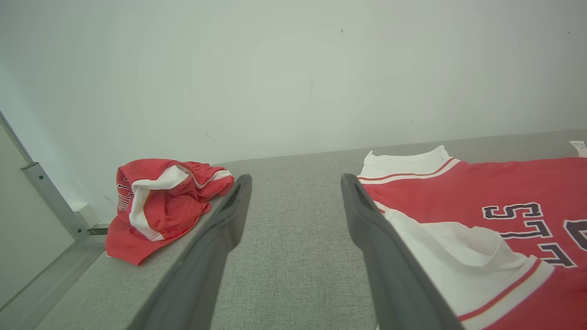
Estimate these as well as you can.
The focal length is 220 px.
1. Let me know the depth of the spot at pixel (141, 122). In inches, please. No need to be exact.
26
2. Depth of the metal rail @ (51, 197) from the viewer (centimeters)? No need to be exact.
71
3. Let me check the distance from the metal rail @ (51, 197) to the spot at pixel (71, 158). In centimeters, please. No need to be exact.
14
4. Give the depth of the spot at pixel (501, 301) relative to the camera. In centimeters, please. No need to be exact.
18
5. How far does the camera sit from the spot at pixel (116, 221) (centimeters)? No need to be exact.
33
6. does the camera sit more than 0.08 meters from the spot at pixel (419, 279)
No
